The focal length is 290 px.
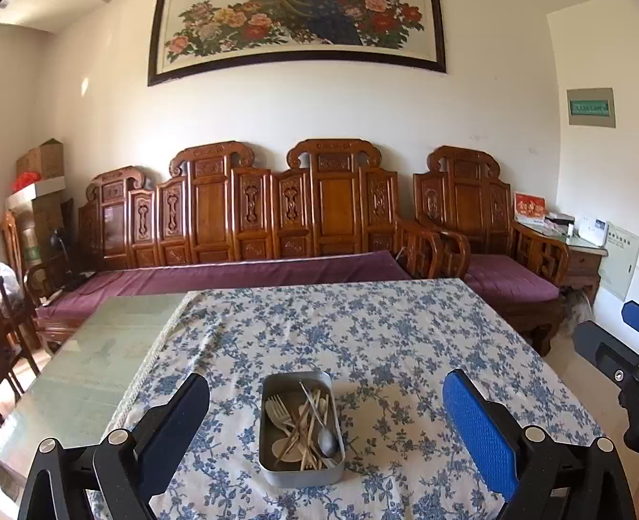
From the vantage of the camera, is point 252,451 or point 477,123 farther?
point 477,123

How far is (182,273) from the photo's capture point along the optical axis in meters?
1.444

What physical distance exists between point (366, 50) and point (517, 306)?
1585mm

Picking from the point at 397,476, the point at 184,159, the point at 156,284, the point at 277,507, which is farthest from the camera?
the point at 184,159

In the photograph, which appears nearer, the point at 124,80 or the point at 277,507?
the point at 277,507

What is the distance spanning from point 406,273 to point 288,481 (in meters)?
1.191

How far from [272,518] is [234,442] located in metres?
0.157

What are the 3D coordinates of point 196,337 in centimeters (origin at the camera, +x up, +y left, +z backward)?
(-19.8, 32.5, -70.0)

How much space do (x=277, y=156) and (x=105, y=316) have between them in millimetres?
1208

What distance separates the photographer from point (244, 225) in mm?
1585

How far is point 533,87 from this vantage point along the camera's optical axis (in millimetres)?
1414

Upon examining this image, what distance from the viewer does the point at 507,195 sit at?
1596mm

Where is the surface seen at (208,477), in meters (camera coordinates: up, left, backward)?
(-0.327, 0.175, -0.332)

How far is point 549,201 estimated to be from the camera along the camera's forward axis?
5.482 feet

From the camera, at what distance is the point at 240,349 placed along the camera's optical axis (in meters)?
0.658

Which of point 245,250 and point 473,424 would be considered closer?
point 473,424

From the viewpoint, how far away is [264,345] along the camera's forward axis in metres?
0.669

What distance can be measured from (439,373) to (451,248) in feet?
2.665

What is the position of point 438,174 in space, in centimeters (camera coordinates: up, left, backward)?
(52.2, -69.9, -158.7)

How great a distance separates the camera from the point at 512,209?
5.314ft

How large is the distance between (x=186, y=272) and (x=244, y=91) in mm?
1076

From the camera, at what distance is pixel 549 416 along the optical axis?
1.240ft

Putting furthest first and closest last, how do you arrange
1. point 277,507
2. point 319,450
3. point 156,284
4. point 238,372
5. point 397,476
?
point 156,284, point 238,372, point 319,450, point 397,476, point 277,507
